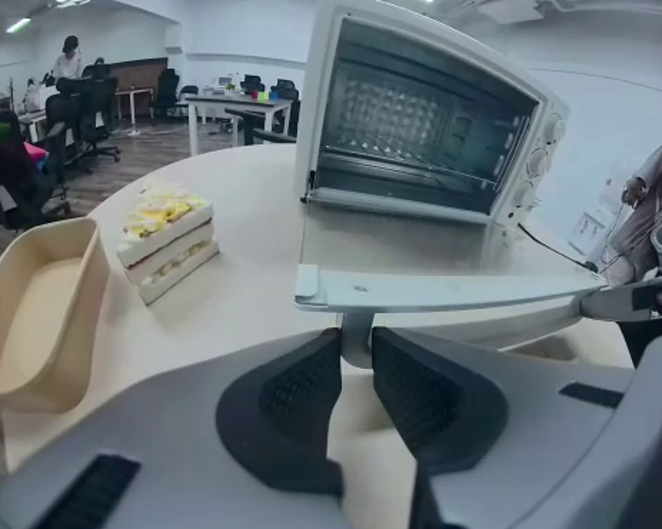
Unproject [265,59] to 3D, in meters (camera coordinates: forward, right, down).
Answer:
(2.890, -1.352, -3.743)

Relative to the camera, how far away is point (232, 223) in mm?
252

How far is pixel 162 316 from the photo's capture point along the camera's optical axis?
0.15 metres

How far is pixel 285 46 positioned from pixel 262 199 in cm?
460.6

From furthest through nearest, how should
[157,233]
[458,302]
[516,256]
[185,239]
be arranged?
1. [516,256]
2. [185,239]
3. [157,233]
4. [458,302]

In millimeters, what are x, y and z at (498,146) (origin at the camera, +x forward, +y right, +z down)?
(279, 296, -200)

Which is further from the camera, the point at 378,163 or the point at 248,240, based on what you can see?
the point at 378,163

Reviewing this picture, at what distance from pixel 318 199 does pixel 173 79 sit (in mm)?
5361

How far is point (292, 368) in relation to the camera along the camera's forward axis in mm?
80

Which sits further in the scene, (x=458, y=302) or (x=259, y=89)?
(x=259, y=89)

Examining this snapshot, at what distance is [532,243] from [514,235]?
5.0 cm

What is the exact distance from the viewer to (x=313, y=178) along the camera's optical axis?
26.7 centimetres

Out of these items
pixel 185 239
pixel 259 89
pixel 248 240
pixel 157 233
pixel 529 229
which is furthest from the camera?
pixel 259 89

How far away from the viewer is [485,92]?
227 mm

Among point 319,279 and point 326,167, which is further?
point 326,167

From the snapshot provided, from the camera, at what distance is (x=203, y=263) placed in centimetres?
19.8

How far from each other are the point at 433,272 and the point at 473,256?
9.5 centimetres

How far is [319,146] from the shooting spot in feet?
0.78

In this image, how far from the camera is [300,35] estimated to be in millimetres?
2596

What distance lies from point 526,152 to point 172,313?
488mm

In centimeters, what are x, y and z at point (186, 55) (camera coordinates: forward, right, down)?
(265.4, -303.6, -393.4)

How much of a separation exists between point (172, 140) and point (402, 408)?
3.91 metres

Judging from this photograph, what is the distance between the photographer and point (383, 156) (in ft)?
1.48
